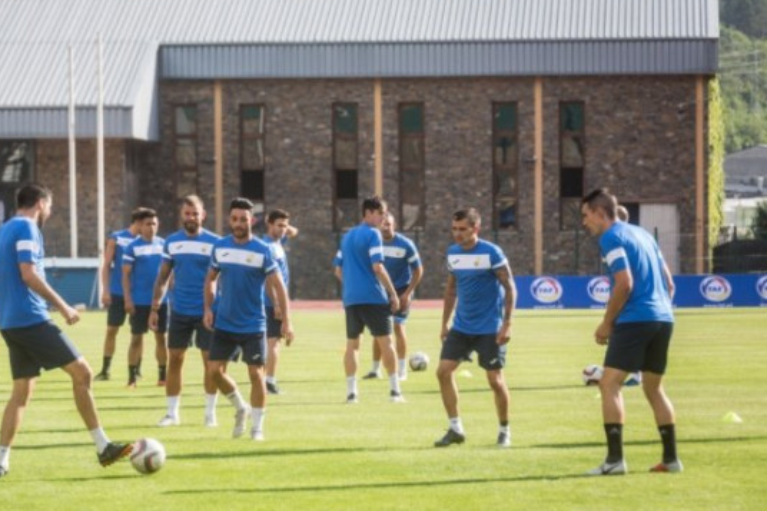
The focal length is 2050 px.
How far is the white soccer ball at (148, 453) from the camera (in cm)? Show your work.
Edge pixels: (129, 458), (166, 458)
Real span ≈ 28.5 cm
Span in the image = 166 − 129 = 37 px
Depth = focal length × real span / span in the image = 2050 × 28.5 / 37 = 1579.1 cm
